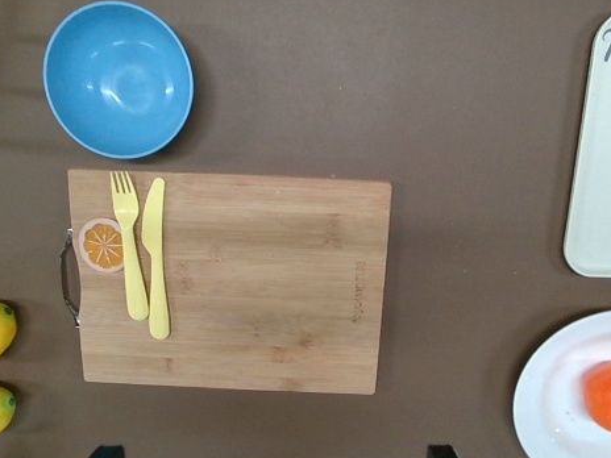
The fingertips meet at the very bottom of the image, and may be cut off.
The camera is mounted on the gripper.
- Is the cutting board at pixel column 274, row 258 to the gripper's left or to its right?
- left
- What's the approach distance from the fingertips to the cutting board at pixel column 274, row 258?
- about 14.7 in
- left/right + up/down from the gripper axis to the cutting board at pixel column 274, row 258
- left by 1.1 in; up by 1.4 in
